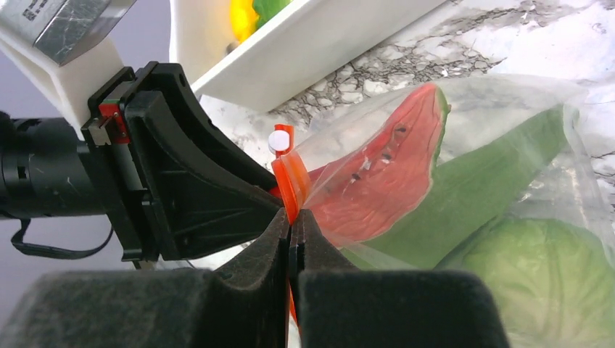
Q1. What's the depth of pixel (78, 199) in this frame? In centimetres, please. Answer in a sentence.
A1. Looking through the camera, pixel (78, 199) is about 15.9 centimetres away.

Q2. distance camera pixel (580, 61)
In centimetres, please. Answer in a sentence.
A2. In camera coordinates, pixel (580, 61) has a depth of 27.5 centimetres.

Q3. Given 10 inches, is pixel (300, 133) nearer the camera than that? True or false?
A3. false

